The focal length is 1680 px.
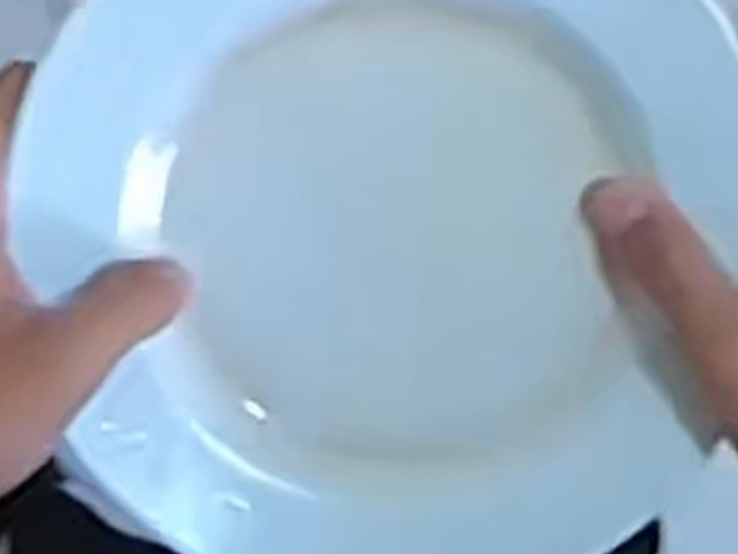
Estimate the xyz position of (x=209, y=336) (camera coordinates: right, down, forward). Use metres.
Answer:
(-0.048, 0.018, 0.508)

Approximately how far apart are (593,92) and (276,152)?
0.311 feet

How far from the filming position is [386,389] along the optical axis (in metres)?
0.516

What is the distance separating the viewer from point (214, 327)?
508mm

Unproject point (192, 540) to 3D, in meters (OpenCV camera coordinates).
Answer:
(-0.053, 0.080, 0.511)

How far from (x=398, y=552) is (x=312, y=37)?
6.29 inches

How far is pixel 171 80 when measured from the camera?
489 mm

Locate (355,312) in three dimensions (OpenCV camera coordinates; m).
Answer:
(-0.004, 0.011, 0.513)

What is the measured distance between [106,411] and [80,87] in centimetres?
9.6

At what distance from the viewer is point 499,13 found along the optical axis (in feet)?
1.608

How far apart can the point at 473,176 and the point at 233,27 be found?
83mm

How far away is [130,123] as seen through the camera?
1.604 feet

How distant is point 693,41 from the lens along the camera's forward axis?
0.479m

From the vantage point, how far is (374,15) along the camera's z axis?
492 millimetres

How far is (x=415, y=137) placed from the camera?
19.78 inches

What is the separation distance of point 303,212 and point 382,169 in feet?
0.089

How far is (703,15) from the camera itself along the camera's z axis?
47.7cm
